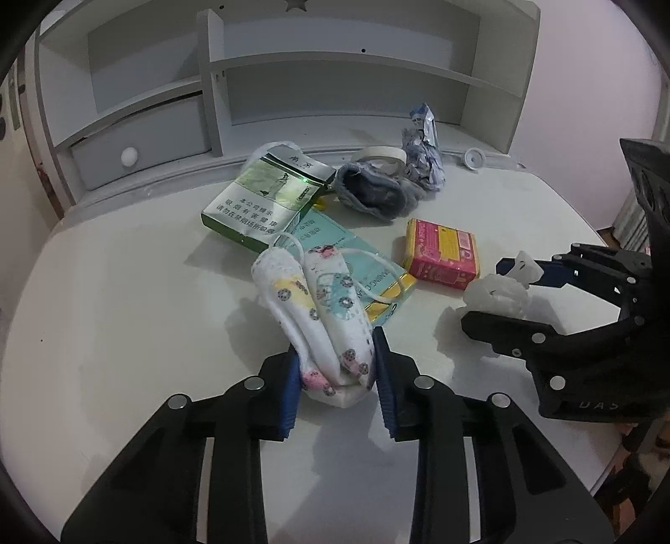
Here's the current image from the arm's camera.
Of point x=353, y=260 and point x=275, y=454, nearest the camera position is point x=275, y=454.
Point x=334, y=197 has a depth from the camera of 0.213 m.
Depth-wise, of point x=142, y=298 and point x=216, y=418, the nearer is point x=216, y=418.
The camera is separated from point x=467, y=250 by 0.150 m.
In camera coordinates, point x=524, y=168 has a depth of 0.329 m.
